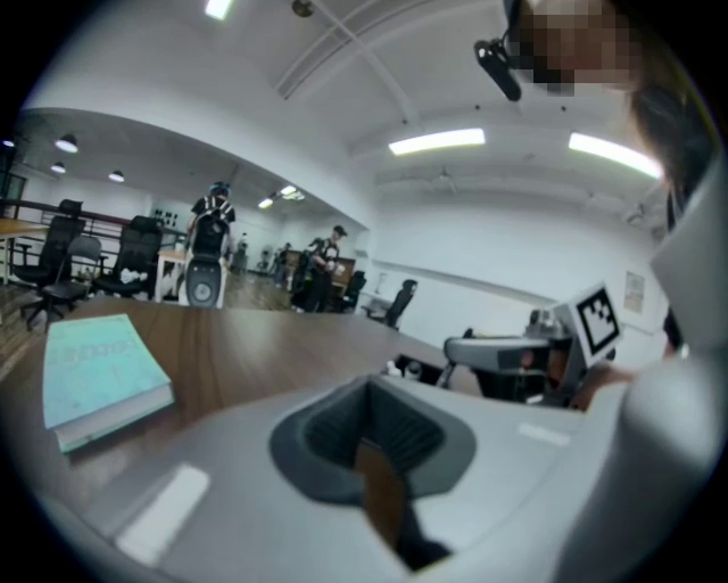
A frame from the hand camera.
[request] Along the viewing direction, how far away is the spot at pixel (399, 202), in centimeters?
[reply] Roughly 361.0 centimeters from the viewpoint.
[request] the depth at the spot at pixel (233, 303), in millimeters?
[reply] Close to 2701 millimeters.
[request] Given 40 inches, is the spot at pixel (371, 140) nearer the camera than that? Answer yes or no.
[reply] No
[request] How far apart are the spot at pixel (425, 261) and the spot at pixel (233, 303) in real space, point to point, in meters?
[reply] Close to 3.673 meters.
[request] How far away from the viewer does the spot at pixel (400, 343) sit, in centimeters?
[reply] About 74.9 centimeters from the camera.
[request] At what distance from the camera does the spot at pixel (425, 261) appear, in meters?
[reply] 3.135 meters or so.
